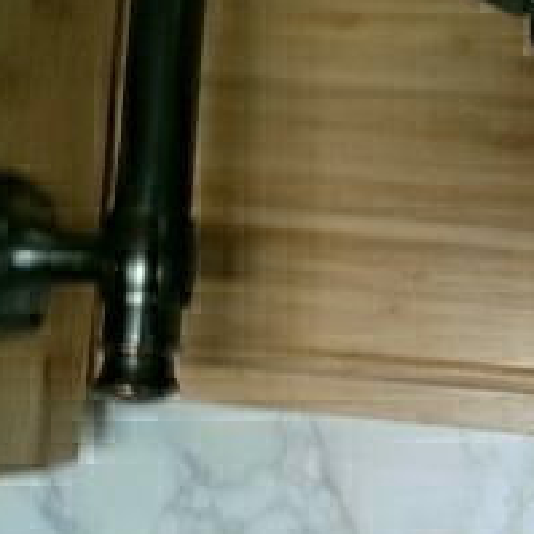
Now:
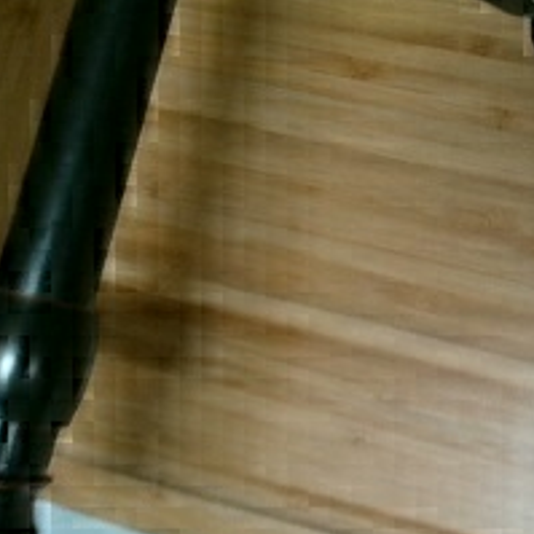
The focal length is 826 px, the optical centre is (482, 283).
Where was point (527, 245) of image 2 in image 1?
[501, 139]
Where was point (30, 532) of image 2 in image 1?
[175, 384]
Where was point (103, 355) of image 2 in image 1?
hidden
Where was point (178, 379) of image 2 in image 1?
[241, 286]
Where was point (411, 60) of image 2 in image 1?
[386, 4]
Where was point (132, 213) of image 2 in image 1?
hidden
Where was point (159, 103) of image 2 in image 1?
hidden
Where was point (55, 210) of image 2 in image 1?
[153, 148]
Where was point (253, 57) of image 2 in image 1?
[254, 19]
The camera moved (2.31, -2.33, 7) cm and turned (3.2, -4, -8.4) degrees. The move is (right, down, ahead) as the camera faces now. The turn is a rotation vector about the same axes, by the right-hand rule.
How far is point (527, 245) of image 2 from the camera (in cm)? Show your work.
In image 1: (501, 139)
Lens distortion: small
Without the rotation = (501, 139) rotated by (-3.2, 4, 8.4) degrees = (576, 194)
Shift in y = 194 − 245 = -51 px
Pixels from centre = 194 − 283 = -89 px
Depth = (focal length × move down − pixels from centre × move ahead) / shift = (826 × (-2.33) − (-89) × 7) / (-51) = (-1924.58 − (-623)) / (-51) = -1301.58 / (-51) = 25.5 cm
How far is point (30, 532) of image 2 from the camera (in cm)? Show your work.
In image 1: (175, 384)
Lens distortion: small
Without the rotation = (175, 384) rotated by (-3.2, 4, 8.4) degrees = (223, 387)
Shift in x = 223 − 30 = 193 px
Pixels from centre = 223 − 482 = -259 px
Depth = (focal length × move right − pixels from centre × move ahead) / shift = (826 × 2.31 − (-259) × 7) / 193 = (1908.06 − (-1813)) / 193 = 3721.06 / 193 = 19.3 cm
